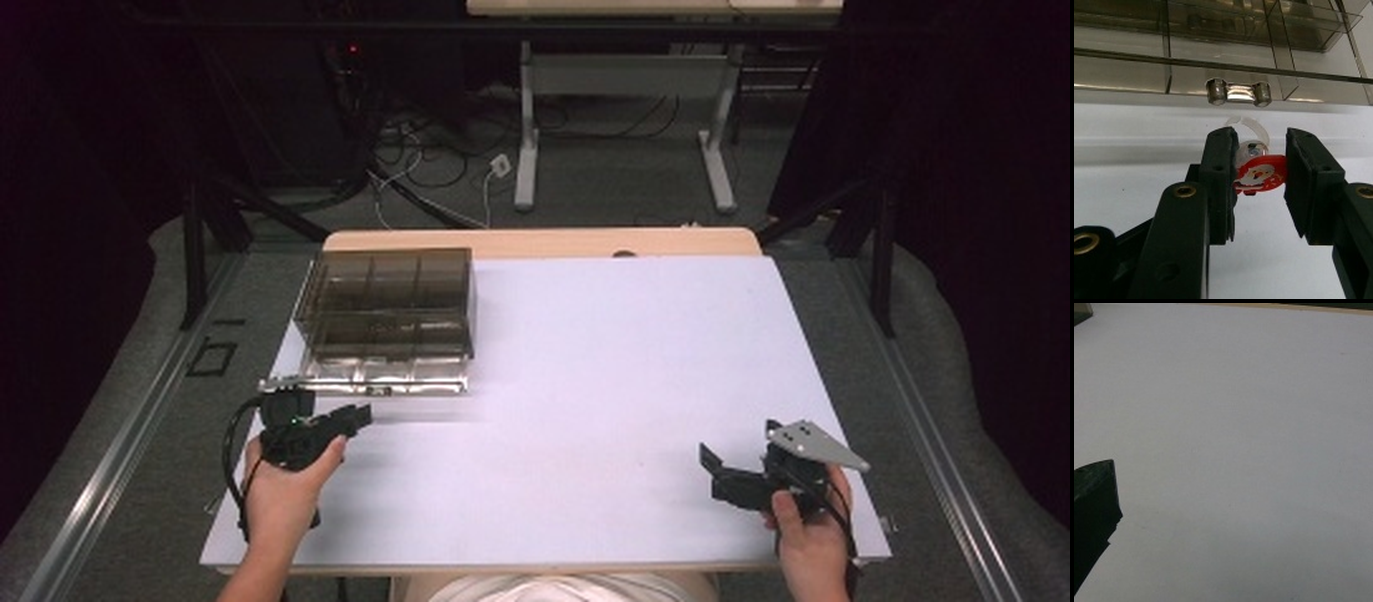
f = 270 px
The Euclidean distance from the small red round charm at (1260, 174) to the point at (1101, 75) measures 8.5 centimeters.
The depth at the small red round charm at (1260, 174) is 9.7 centimeters.
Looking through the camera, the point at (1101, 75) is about 12.5 centimeters away.
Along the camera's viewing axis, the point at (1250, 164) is 9.4 centimeters out.
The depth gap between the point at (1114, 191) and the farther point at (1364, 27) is 3.9 centimeters.
